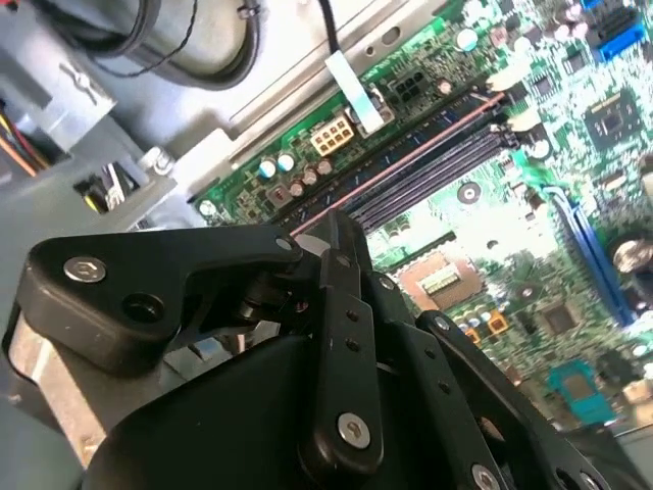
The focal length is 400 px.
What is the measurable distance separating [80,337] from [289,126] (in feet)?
0.527

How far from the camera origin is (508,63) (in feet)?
0.590

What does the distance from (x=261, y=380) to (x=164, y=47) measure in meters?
0.184

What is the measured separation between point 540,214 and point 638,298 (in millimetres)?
82

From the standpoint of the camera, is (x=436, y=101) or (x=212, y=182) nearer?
(x=436, y=101)

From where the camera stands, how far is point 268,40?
193 millimetres

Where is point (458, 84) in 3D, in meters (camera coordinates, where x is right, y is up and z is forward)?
(0.061, 0.073, 0.184)

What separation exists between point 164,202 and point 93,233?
0.080 metres

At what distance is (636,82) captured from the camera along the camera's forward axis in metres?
0.183

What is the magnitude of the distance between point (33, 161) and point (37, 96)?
2.05 inches

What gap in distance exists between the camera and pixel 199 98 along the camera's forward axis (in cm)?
20.6

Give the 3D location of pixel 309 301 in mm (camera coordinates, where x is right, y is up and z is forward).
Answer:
(-4, -15, 106)

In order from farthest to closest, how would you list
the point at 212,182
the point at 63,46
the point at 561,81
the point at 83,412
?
the point at 212,182, the point at 561,81, the point at 63,46, the point at 83,412

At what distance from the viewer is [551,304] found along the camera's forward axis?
0.786 feet

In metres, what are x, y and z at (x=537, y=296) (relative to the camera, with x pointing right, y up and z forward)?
(0.125, -0.031, 0.238)

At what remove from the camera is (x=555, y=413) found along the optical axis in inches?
9.75

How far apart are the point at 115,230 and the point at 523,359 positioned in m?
0.249

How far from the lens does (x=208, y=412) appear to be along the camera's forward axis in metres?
0.062

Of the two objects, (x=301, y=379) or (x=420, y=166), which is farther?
(x=420, y=166)

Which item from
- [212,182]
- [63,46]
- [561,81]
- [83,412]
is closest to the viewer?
[83,412]

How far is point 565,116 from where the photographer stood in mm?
191

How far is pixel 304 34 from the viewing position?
0.191 m
